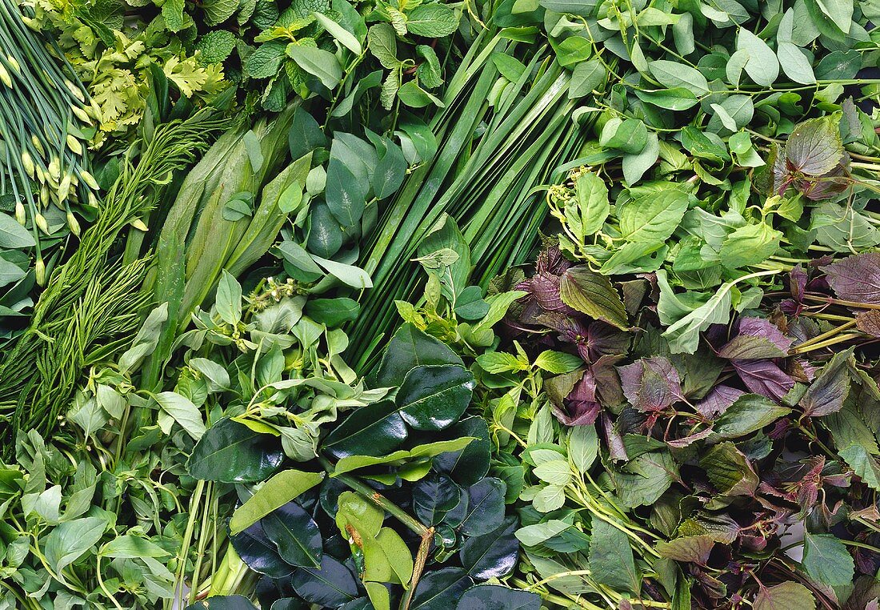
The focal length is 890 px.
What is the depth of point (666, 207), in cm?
57.5
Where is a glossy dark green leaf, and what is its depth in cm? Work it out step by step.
Location: (410, 355)
Edges: (370, 376), (443, 343)
Size in pixels = √((443 - 370)² + (376 - 343)²) = 80 px
Actual size ≈ 5.2 cm
Distance = focal length · actual size / size in pixels = 890 · 5.2 / 80 = 57.9 cm
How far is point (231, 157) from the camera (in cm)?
61.0
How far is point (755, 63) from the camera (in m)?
0.587
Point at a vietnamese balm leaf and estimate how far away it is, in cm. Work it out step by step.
Location: (613, 558)
Edges: (596, 519), (630, 591)
Size in pixels = √((630 - 596)² + (591 - 519)²) = 80 px
Actual size ≈ 5.2 cm
Distance = focal length · actual size / size in pixels = 890 · 5.2 / 80 = 57.9 cm
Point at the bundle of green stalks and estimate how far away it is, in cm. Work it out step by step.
Location: (475, 178)
Edges: (357, 365), (552, 51)
Size in pixels = √((552 - 357)² + (365 - 51)²) = 370 px
Actual size ≈ 25.7 cm
Distance = focal length · actual size / size in pixels = 890 · 25.7 / 370 = 61.8 cm
